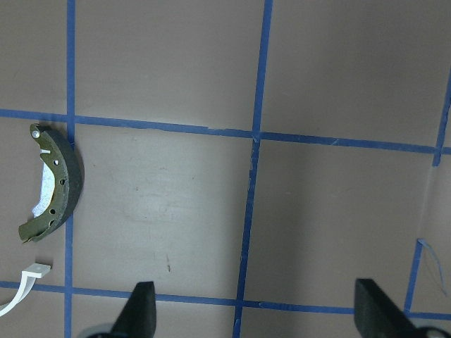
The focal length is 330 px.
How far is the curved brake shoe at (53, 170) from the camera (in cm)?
41.9
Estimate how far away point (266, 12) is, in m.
0.40
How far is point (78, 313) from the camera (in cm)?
46.3
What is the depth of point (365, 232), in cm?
44.6
